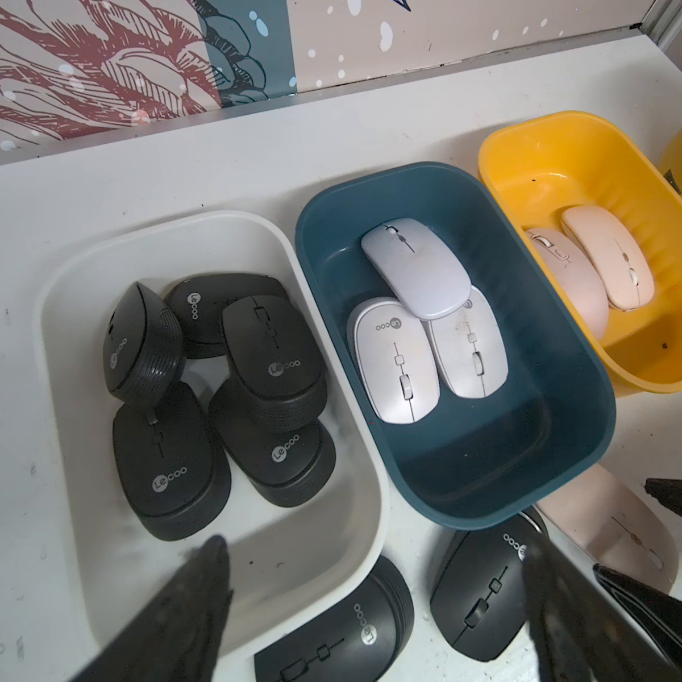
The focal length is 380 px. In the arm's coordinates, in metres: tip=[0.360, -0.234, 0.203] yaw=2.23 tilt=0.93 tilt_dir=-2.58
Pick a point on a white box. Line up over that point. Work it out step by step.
White box: at (67, 295)
Spot straight below the gripper: (340, 539)
Error right in the picture ≈ -0.185 m
Error up in the picture ≈ 0.136 m
Picture right, in the arm's axes = (cos(yaw), sin(yaw)) = (cos(2.23), sin(2.23)) = (-0.612, 0.790)
Picture up, in the arm's axes = (-sin(yaw), cos(yaw)) = (-0.790, -0.612)
Move = error right * picture right + error up * picture up = -0.185 * (-0.612, 0.790) + 0.136 * (-0.790, -0.612) = (0.006, -0.229) m
New position = tip + move = (0.360, -0.234) + (0.006, -0.229) = (0.366, -0.463) m
Distance to move = sqrt(0.006^2 + (-0.229)^2) = 0.229 m
Lined up before the move (within 0.02 m)? 0.229 >= 0.02, so no
